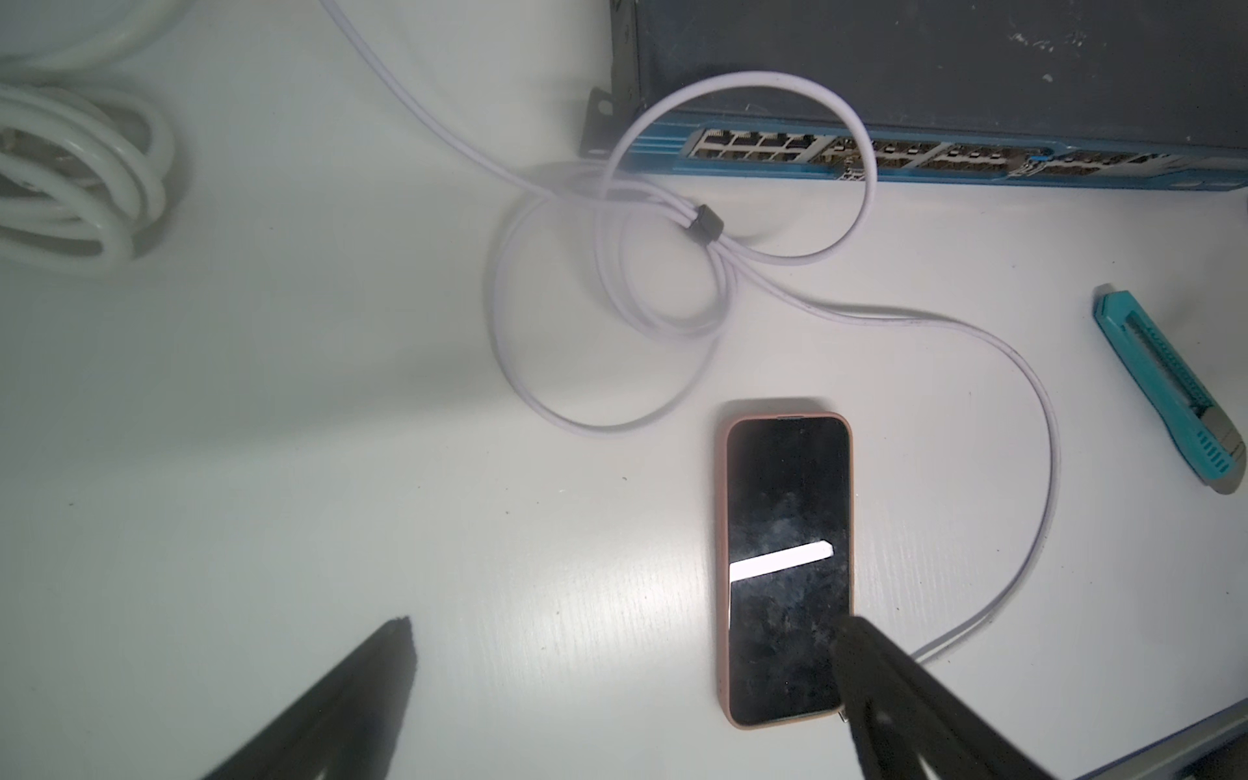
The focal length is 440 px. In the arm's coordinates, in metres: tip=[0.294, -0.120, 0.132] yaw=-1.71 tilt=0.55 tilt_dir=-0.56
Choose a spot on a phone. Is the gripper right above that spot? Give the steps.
Phone: pixel (786, 467)
Where the gripper would land: (563, 506)
Offset right in the picture ≈ 0.113 m
Offset up in the picture ≈ 0.016 m
Picture right, in the arm's axes = (cos(yaw), sin(yaw)) = (cos(-1.71), sin(-1.71)) = (-0.139, -0.990)
Picture up, in the arm's axes = (-sin(yaw), cos(yaw)) = (0.990, -0.139)
Move = offset right × picture right + offset up × picture up = 0.113 × (-0.139, -0.990) + 0.016 × (0.990, -0.139) = (0.000, -0.114) m
Goal = tip + move = (0.294, -0.120) + (0.000, -0.114) = (0.294, -0.234) m
Length of the move = √(0.000² + (-0.114)²) = 0.114 m
Lined up (within 0.02 m)? 0.114 ≥ 0.02, so no
